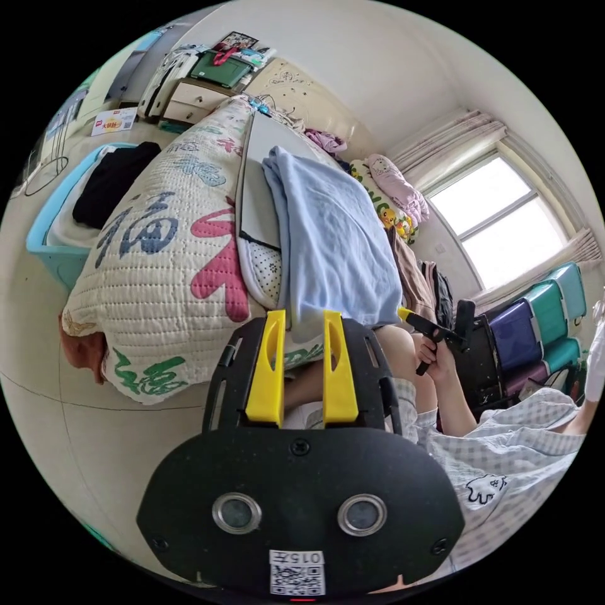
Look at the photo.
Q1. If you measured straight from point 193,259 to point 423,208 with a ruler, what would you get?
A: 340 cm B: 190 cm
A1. B: 190 cm

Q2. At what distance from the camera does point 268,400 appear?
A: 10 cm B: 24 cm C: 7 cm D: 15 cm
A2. C: 7 cm

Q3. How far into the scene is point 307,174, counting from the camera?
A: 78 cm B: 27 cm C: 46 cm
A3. B: 27 cm

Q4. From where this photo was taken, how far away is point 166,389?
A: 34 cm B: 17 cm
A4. B: 17 cm

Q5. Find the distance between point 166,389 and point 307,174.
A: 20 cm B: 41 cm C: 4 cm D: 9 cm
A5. B: 41 cm

